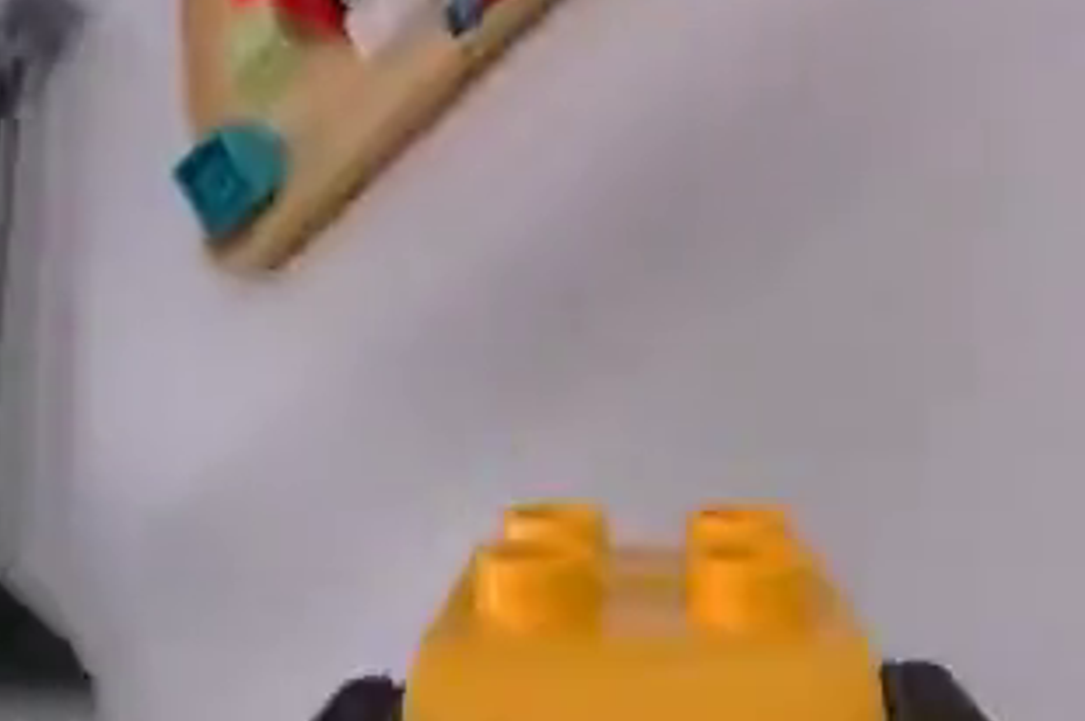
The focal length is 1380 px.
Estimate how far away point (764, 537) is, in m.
0.112
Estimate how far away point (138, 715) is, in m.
0.427
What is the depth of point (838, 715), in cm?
8.8
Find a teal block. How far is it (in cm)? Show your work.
Location: (229, 180)
Opposite edges: (193, 214), (274, 133)
Apparent span = √((274 - 193)² + (214 - 133)²) = 115 px
Actual span ≈ 4.3 cm
Distance from the camera = focal length · actual span / apparent span = 1380 · 4.3 / 115 = 51.6 cm
